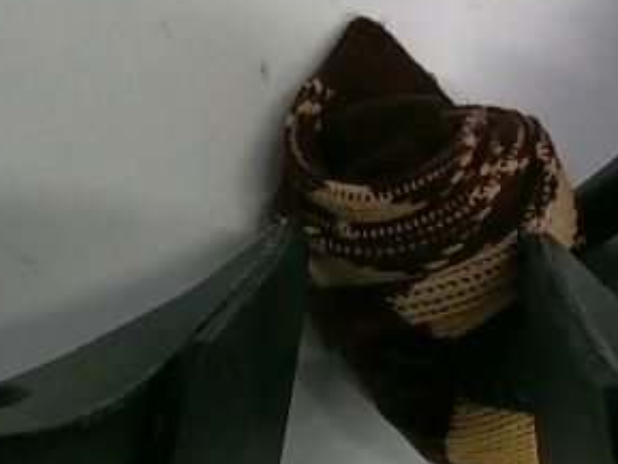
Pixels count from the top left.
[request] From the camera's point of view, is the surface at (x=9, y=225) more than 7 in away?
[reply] no
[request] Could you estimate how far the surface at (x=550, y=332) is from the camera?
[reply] I'd estimate 11.1 cm.
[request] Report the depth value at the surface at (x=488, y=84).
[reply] 21.0 cm.
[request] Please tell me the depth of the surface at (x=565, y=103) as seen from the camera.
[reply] The camera is 23.1 cm from the surface at (x=565, y=103).
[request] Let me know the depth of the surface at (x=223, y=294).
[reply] 11.3 cm from the camera.
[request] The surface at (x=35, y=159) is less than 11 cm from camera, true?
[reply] no
